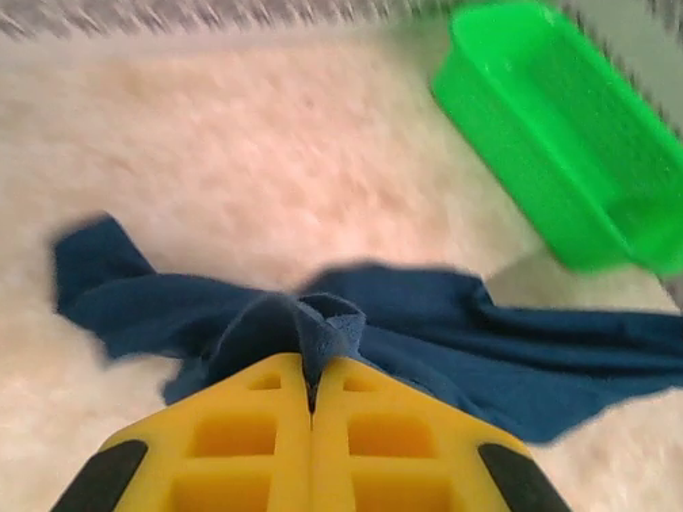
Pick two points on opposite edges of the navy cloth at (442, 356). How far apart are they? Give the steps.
True span ≈ 47.5 cm
Opposite edges: (58, 297), (661, 391)
Apparent span = √((661 − 58)² + (391 − 297)²) = 610 px
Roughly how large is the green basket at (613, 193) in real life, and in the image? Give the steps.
True span ≈ 37.1 cm
Opposite edges: (460, 10), (679, 272)
Apparent span = √((679 − 460)² + (272 − 10)²) = 341 px
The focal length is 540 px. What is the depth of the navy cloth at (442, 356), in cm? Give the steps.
Distance from the camera = focal length × true span ÷ apparent span = 540 × 47.5 ÷ 610 = 42.0 cm
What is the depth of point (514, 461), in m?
0.06
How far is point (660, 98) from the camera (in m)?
0.70
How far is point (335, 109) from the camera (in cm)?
60.2
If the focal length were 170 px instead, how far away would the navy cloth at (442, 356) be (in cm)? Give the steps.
Distance from the camera = focal length × true span ÷ apparent span = 170 × 47.5 ÷ 610 = 13.2 cm
